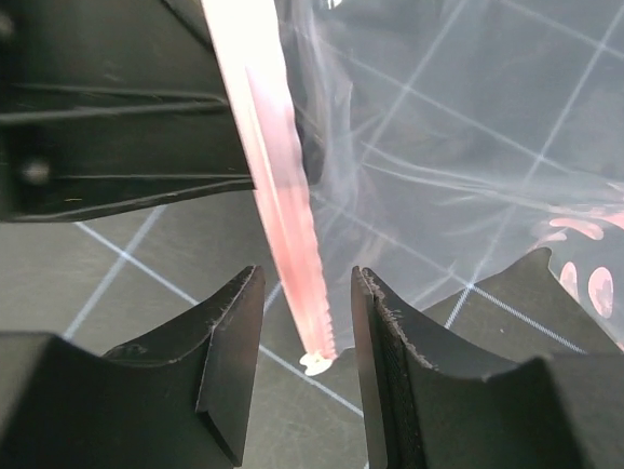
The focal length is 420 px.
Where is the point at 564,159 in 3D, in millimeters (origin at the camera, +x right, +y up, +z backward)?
(180, 54, -298)

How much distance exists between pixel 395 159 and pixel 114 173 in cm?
23.2

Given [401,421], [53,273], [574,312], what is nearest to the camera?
[401,421]

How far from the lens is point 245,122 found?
0.106 m

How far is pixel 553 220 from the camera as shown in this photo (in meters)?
0.289

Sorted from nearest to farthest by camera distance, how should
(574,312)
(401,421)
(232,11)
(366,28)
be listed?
(401,421)
(232,11)
(574,312)
(366,28)

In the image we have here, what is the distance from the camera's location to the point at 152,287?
292mm

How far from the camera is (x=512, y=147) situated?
11.90 inches

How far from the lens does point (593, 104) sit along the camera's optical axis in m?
0.306

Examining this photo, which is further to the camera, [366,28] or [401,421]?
[366,28]

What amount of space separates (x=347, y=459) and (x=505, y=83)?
0.286 metres

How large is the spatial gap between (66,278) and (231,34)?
267 mm

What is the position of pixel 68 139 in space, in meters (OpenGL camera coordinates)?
(-0.055, 0.021, -0.094)

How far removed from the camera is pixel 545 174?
0.297 meters

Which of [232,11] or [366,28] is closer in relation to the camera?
[232,11]

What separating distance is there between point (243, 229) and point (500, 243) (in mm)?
178

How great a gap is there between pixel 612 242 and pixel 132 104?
0.312m

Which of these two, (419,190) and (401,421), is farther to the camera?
(419,190)

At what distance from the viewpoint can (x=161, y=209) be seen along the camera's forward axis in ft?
0.997

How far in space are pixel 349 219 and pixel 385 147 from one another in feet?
0.199

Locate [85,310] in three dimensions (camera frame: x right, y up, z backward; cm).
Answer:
(-15.6, -5.2, -29.0)

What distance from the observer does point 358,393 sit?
271 mm

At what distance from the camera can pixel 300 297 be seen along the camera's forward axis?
6.23 inches
